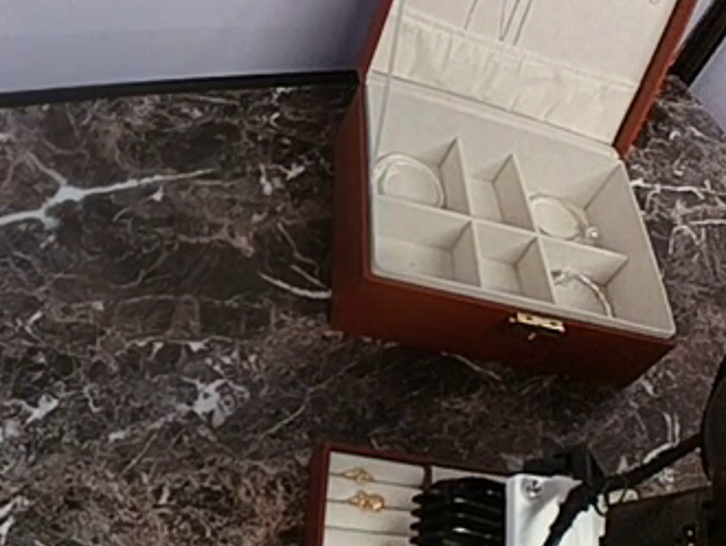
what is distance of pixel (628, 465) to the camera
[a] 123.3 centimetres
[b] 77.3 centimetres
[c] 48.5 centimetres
[c]
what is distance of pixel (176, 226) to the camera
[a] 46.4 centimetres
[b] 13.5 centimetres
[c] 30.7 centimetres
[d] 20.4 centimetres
[a]
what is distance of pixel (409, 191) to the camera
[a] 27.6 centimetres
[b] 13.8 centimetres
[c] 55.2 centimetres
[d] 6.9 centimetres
[c]
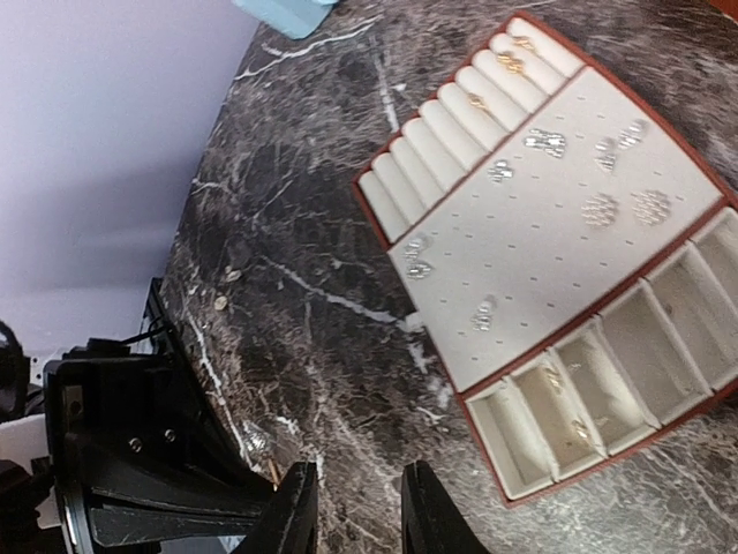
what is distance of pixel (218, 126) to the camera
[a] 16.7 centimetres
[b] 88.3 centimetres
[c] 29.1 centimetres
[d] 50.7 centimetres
[d]
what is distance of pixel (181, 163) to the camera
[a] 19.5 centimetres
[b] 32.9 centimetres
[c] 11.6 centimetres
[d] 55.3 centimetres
[d]
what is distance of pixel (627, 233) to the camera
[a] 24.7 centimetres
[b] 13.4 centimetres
[b]
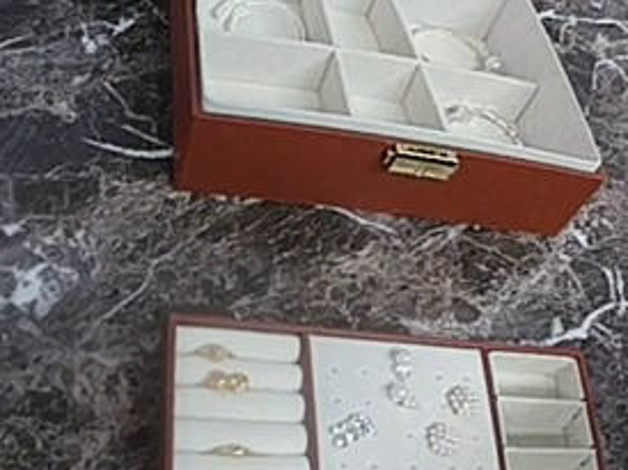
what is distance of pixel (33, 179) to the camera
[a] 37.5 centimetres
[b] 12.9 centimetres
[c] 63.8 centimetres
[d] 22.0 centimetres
[a]
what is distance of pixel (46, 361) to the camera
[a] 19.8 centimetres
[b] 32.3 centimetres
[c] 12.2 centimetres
[b]
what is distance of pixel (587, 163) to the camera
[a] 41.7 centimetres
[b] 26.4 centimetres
[a]
